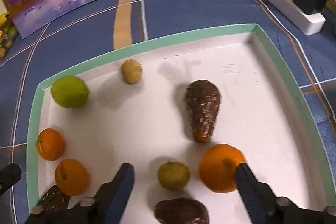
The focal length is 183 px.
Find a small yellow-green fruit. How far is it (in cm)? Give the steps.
Pixel: (173, 175)
Edge pixels: (156, 175), (189, 177)
Size in pixels = sqrt((189 - 156)**2 + (177 - 175)**2) = 33 px
Physical size ~ 2.7 cm
Depth = focal length * physical size / size in pixels = 183 * 2.7 / 33 = 15.0 cm
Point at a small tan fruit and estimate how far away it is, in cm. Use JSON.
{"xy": [131, 71], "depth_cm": 18.4}
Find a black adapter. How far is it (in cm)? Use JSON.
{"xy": [301, 0], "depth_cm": 19.0}
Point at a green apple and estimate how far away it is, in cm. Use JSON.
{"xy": [70, 92], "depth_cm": 16.9}
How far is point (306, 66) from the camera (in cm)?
18.9
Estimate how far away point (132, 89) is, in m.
0.195
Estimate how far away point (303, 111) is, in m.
0.147
